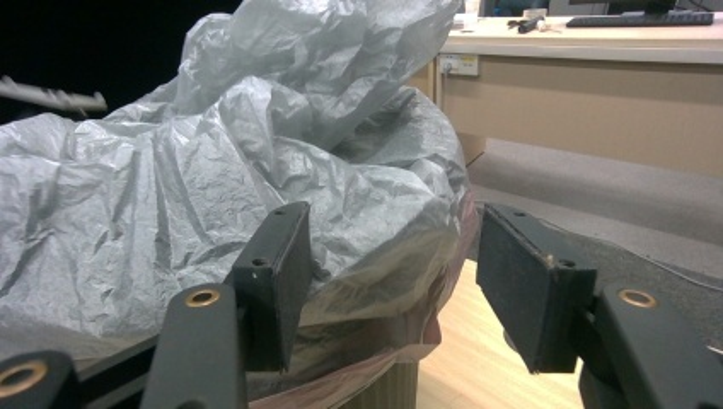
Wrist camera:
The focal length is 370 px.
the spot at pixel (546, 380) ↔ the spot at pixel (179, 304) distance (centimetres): 38.3
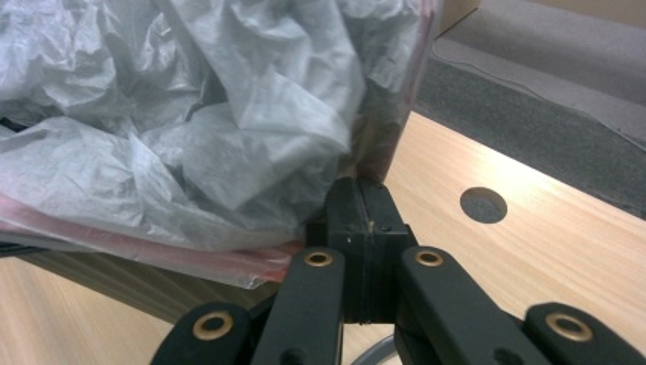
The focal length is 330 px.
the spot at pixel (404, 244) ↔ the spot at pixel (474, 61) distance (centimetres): 179.3
